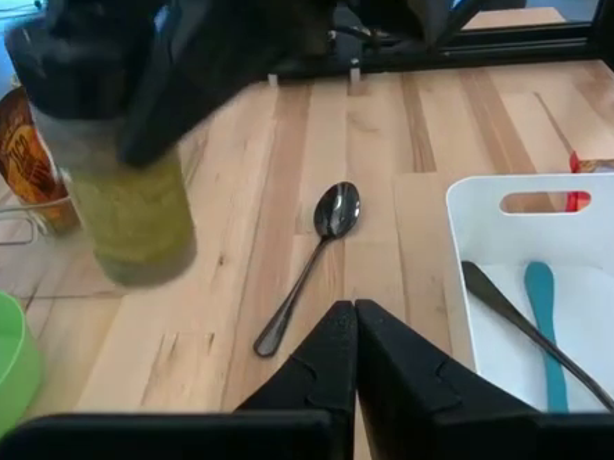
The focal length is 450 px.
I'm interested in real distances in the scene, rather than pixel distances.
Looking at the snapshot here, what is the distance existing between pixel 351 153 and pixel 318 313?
0.205 metres

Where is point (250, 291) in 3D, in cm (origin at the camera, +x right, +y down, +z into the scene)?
(-4.4, 4.8, 35.0)

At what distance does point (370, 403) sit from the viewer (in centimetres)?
8.5

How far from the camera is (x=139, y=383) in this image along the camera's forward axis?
30.2 centimetres

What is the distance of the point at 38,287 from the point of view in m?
0.377

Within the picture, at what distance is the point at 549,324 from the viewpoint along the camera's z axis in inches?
11.57

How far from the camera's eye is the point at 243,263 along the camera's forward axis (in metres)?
0.372

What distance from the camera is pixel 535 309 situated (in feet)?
0.993

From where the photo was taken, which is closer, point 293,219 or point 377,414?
point 377,414

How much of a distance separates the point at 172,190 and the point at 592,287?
0.295 m

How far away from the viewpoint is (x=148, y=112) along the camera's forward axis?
5.53 inches

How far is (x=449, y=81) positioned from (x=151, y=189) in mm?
489

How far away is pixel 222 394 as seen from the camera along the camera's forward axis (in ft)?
0.953

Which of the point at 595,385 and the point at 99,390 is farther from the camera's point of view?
the point at 99,390

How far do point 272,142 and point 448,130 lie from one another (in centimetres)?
19.2

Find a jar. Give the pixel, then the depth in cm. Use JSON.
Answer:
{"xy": [135, 205], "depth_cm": 17.1}

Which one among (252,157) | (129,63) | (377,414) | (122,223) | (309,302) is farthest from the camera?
(252,157)

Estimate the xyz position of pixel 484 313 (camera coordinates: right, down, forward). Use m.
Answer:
(0.124, 0.058, 0.308)
